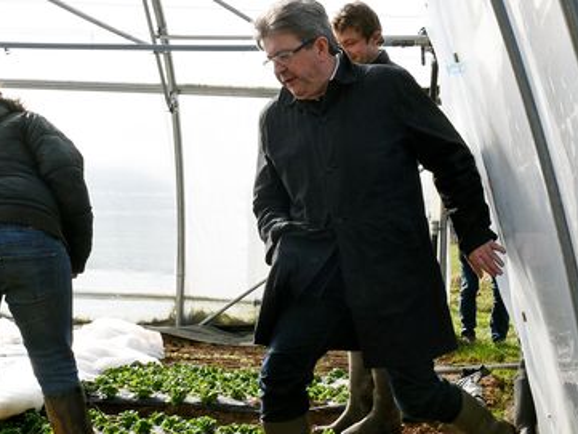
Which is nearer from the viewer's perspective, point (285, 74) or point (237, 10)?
point (285, 74)

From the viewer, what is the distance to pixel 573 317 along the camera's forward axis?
3.68 meters

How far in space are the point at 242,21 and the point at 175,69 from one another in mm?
719

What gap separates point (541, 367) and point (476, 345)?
5393mm

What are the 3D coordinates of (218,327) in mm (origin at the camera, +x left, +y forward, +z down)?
(551, 11441, 863)

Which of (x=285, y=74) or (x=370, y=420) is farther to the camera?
(x=370, y=420)

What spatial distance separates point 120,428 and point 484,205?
2.94 meters

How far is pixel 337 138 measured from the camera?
454 cm

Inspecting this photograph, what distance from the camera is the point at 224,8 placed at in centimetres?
1048

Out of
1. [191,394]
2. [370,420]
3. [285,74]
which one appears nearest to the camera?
[285,74]

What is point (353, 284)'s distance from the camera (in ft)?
14.6

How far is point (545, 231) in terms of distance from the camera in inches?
149

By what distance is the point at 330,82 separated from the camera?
15.0 feet

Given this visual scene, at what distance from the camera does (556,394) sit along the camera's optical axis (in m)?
4.20

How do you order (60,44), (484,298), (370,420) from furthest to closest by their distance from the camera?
(484,298) > (60,44) > (370,420)

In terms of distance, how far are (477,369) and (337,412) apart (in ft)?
3.04

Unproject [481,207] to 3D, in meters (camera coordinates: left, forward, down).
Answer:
(-0.59, 4.54, -0.03)

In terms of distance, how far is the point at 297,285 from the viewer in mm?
4570

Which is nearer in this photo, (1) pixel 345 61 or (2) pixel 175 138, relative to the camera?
(1) pixel 345 61

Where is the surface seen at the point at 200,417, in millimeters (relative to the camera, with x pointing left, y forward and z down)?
(450, 7473, 1022)

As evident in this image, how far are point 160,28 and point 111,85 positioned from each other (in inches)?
29.0

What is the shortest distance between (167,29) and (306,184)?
6.23 m

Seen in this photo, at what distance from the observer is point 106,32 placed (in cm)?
1076
